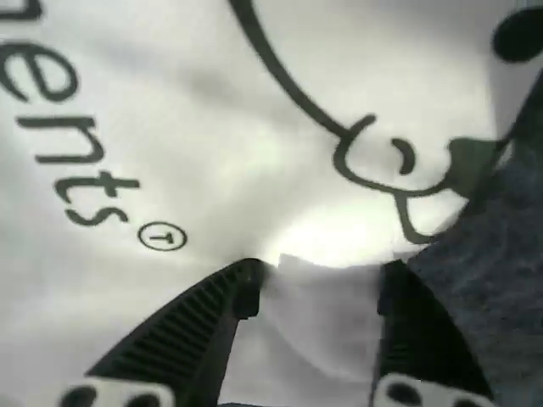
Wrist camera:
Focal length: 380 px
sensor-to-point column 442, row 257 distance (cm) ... 12.7
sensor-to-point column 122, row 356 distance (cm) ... 8.4
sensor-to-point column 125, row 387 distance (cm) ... 7.2
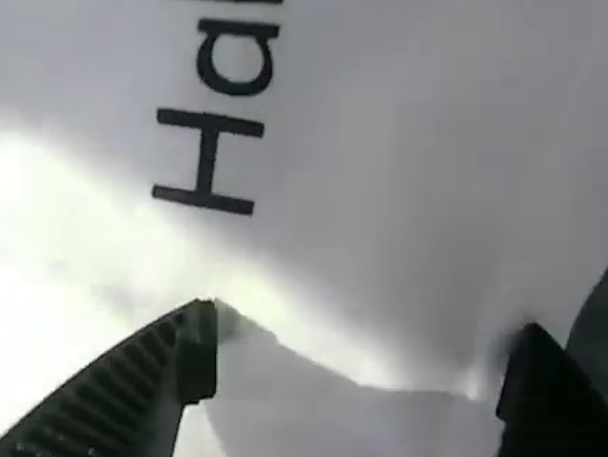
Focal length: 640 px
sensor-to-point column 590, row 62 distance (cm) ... 11.7
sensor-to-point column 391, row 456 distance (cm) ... 15.8
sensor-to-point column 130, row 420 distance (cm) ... 9.7
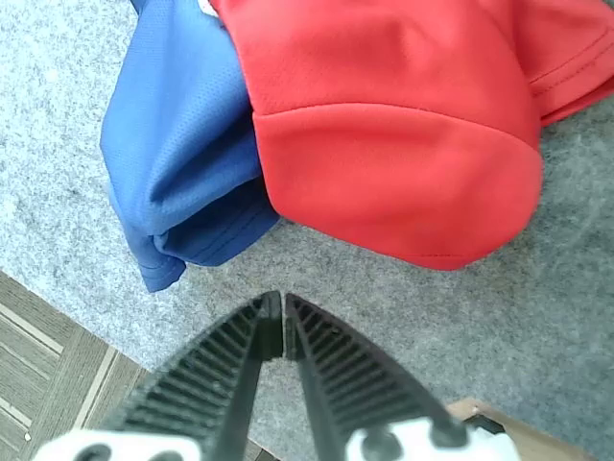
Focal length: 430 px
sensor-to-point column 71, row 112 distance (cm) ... 28.6
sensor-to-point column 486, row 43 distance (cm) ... 15.7
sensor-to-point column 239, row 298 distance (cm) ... 25.9
